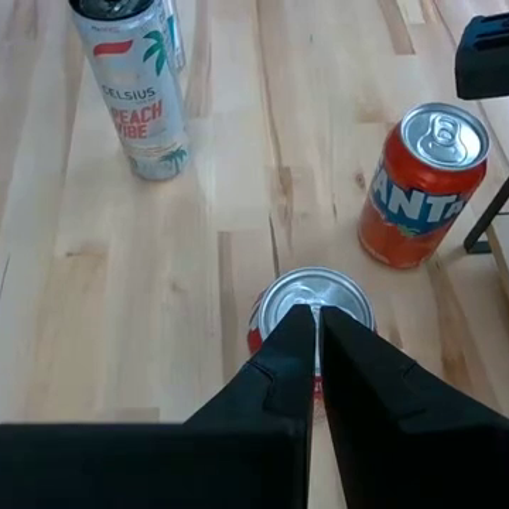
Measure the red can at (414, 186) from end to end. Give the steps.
Actual span ≈ 12.4 cm
Endpoints: (370, 254), (465, 112)
Span in pixels = √((465 - 370)² + (254 - 112)²) = 171 px
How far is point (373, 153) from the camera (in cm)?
42.6
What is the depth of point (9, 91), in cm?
45.1
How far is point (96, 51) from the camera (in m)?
0.288
